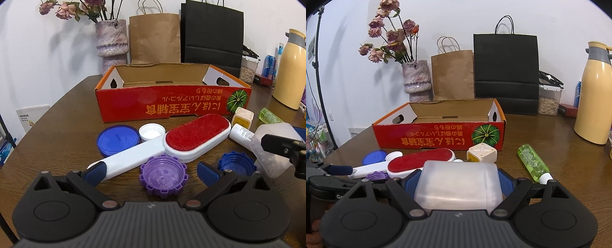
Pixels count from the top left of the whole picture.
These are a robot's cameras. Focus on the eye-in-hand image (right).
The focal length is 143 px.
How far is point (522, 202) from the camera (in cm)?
6.7
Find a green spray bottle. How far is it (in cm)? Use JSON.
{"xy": [534, 164], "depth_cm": 21.6}
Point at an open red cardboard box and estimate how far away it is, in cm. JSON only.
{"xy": [440, 137], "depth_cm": 31.0}
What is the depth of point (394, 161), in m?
0.247
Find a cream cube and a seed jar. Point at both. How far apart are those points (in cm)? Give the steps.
Cream cube: at (482, 152), depth ≈ 25.0 cm
Seed jar: at (549, 101), depth ≈ 48.1 cm
Difference across the image ≈ 36.8 cm
Depth difference = 48.1 − 25.0 = 23.1 cm
Straight-line distance = √(difference across the image² + depth difference²) = √(36.8² + 23.1²) = 43.4 cm
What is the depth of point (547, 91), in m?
0.461
